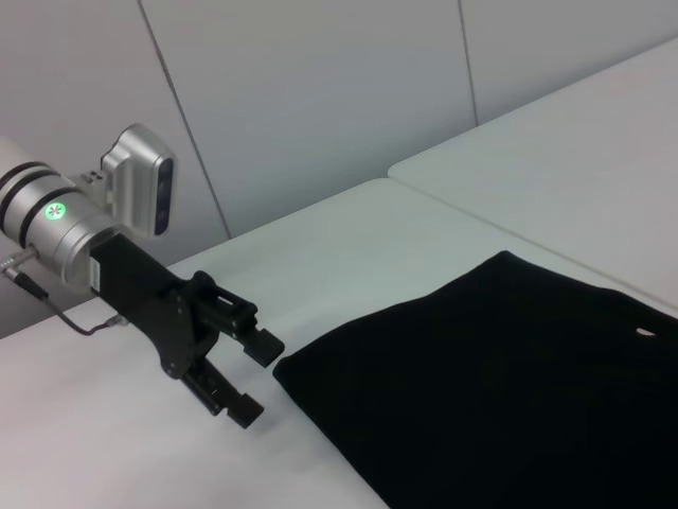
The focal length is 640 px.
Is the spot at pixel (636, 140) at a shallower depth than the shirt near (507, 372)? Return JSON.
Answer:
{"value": false}
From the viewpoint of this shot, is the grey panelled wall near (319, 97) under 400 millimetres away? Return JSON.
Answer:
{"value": false}
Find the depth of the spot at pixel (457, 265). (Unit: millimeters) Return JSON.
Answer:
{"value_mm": 611}
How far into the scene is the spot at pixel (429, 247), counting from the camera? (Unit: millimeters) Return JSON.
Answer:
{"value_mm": 658}
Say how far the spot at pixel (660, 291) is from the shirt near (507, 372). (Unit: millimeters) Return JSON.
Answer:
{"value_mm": 144}
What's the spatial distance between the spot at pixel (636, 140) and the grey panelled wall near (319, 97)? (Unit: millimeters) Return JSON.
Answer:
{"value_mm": 388}
